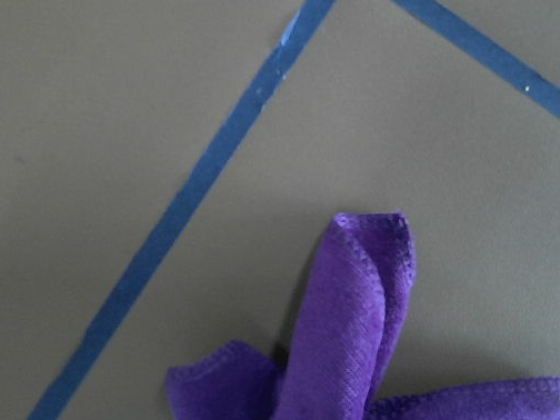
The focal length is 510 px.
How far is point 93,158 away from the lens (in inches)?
8.33

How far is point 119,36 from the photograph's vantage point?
0.693ft

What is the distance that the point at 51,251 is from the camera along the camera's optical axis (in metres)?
0.212

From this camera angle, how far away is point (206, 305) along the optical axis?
0.212m

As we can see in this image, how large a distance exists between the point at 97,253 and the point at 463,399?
0.156 metres

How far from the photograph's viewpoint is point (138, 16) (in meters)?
0.211

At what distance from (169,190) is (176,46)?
5.9cm

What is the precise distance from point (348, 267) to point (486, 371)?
8.6 centimetres

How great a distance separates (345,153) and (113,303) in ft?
0.371

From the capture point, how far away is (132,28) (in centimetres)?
21.1

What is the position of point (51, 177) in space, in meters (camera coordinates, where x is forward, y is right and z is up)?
(0.212, -0.092, 0.013)

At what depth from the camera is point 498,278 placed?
213mm

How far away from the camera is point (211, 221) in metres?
0.212

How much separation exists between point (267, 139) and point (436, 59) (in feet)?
0.254

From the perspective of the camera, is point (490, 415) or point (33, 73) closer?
point (490, 415)

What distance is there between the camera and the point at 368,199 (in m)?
0.212

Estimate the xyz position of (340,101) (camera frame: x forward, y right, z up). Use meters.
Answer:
(0.212, 0.025, 0.045)

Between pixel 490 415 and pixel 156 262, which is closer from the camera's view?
pixel 490 415

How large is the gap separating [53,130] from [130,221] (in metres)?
0.048

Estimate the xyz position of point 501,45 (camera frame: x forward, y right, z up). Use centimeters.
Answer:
(21.2, 9.2, 6.9)

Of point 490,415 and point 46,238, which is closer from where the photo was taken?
point 490,415
